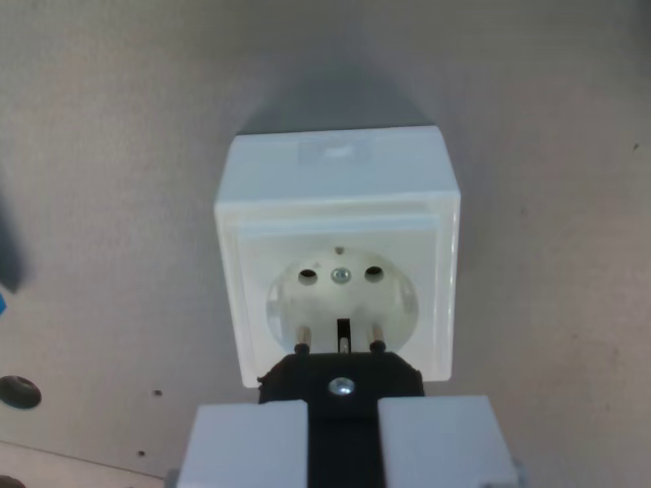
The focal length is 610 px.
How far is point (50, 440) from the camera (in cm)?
25.5
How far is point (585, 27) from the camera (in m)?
0.173
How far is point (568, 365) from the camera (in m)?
0.234
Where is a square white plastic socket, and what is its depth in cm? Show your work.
Location: (338, 221)
Endpoints: (222, 260), (455, 252)
Size in the image = √((455 - 222)² + (260 - 252)²) = 233 px
True size ≈ 5.9 cm
Depth = focal length × true size / size in the image = 610 × 5.9 / 233 = 15.4 cm
